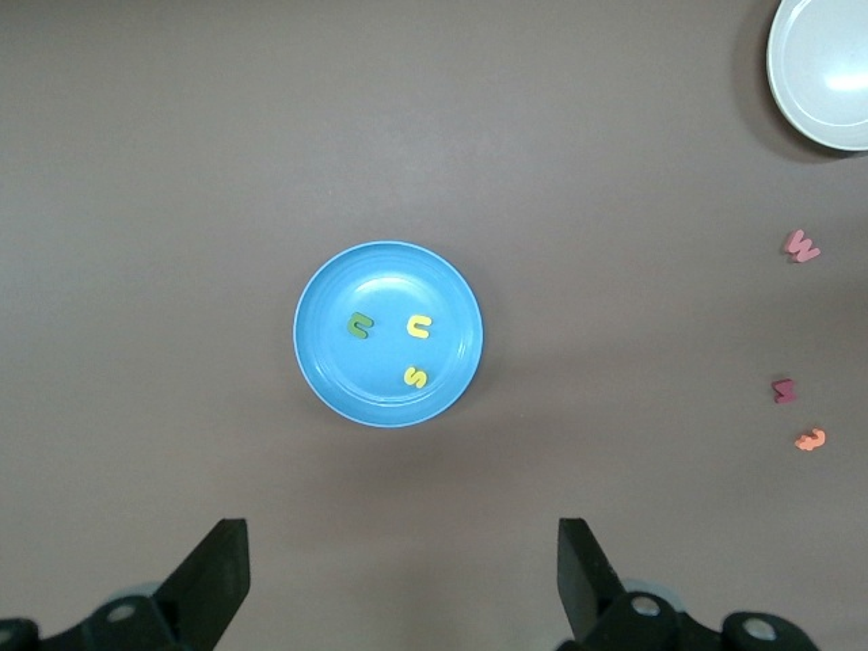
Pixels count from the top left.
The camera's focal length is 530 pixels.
<question>left/right + up/down from the gripper's centerline to the blue plate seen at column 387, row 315
[1] right: 0.045 meters and down: 0.044 meters
[2] left: 0.045 meters and down: 0.044 meters
[3] right: 0.045 meters and up: 0.044 meters
[4] left: 0.045 meters and up: 0.044 meters</question>
<answer>4</answer>
<question>The blue plate: still ahead of the fingertips after they advance 0.2 meters in the direction they face?
[1] No
[2] Yes</question>
<answer>2</answer>
